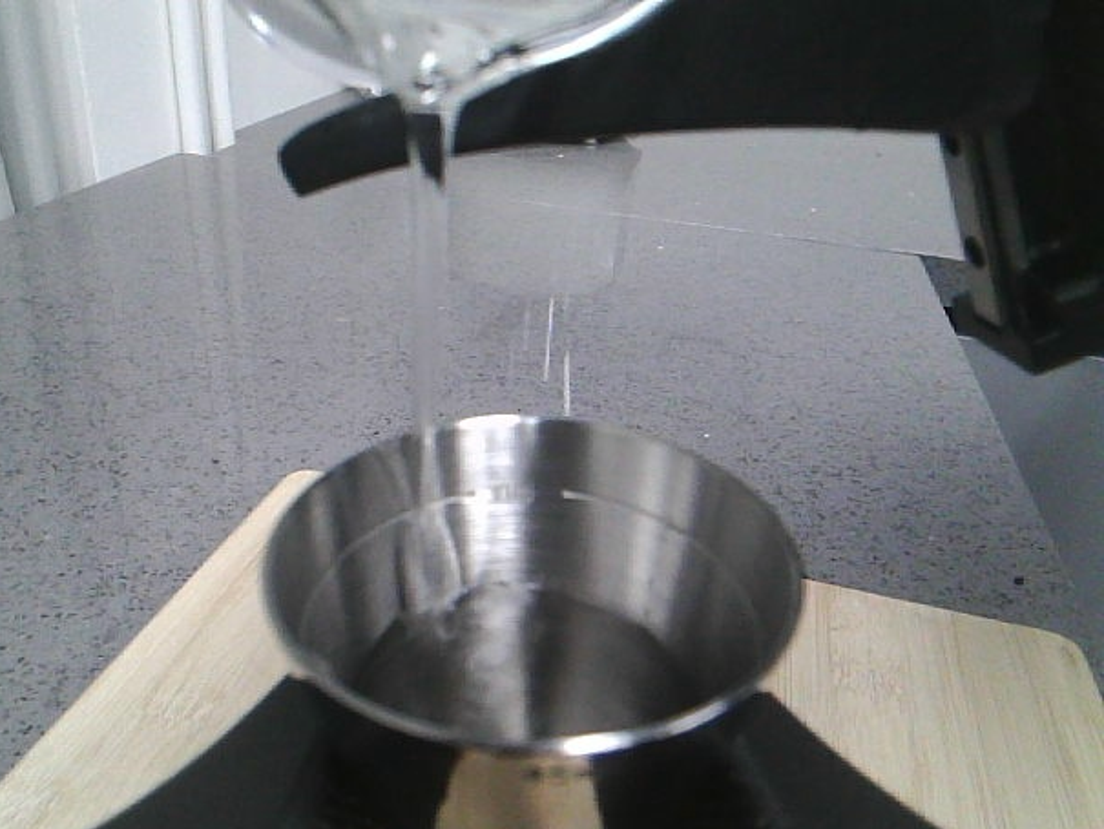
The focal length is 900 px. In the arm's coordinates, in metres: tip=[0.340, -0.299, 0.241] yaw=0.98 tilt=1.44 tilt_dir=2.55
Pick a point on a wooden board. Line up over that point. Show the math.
Wooden board: pixel (971, 716)
Going straight down, the gripper lands at: (518, 657)
Offset right in the picture ≈ 0.136 m
Offset up in the picture ≈ 0.100 m, after correcting for the viewing angle (in raw pixels, the point is below the landing spot)
Picture right, in the arm's axes = (cos(yaw), sin(yaw)) = (cos(0.98), sin(0.98)) = (0.557, 0.830)
Picture up, in the arm's axes = (-sin(yaw), cos(yaw)) = (-0.830, 0.557)
Move = offset right · picture right + offset up · picture up = 0.136 · (0.557, 0.830) + 0.100 · (-0.830, 0.557) = (-0.007, 0.169) m
Goal = tip + move = (0.340, -0.299) + (-0.007, 0.169) = (0.333, -0.130) m
Length of the move = √((-0.007)² + 0.169²) = 0.169 m
Lined up to begin with (within 0.02 m)? 0.169 ≥ 0.02, so no
